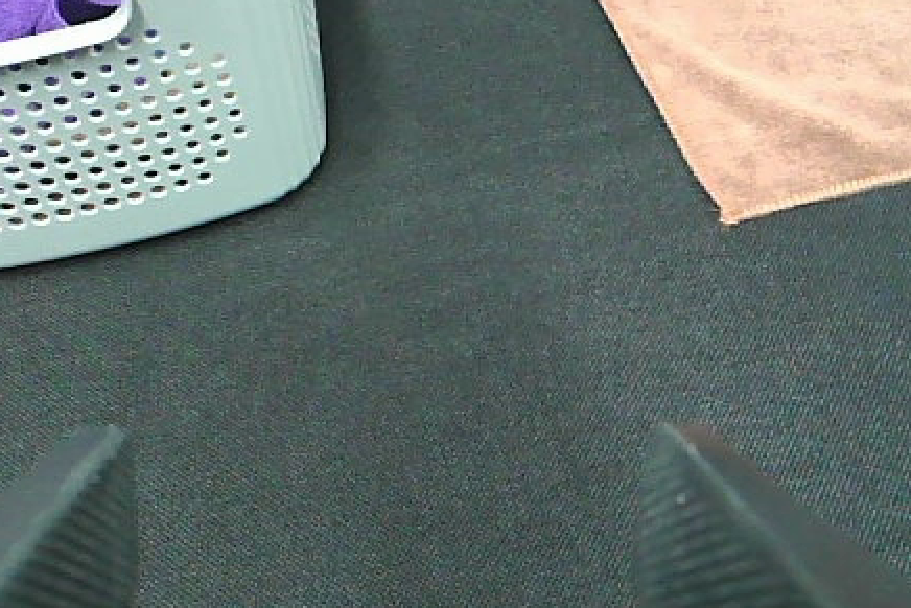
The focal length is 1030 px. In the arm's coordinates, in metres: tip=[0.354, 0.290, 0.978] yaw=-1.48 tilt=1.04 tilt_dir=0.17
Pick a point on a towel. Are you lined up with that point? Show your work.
Towel: at (42, 9)
Where the gripper would land if lowered vertically: below the image
Error right in the image ≈ -0.151 m
Error up in the image ≈ 0.274 m
Image right, in the arm's axes = (cos(yaw), sin(yaw)) = (cos(-1.48), sin(-1.48)) = (0.091, -0.996)
Image up, in the arm's axes = (-sin(yaw), cos(yaw)) = (0.996, 0.091)
Move = error right * image right + error up * image up = -0.151 * (0.091, -0.996) + 0.274 * (0.996, 0.091) = (0.259, 0.175) m
Target = tip + move = (0.354, 0.290) + (0.259, 0.175) = (0.613, 0.465) m
Length of the move = sqrt(0.259^2 + 0.175^2) = 0.313 m
Lined up (within 0.02 m)? 0.313 >= 0.02, so no
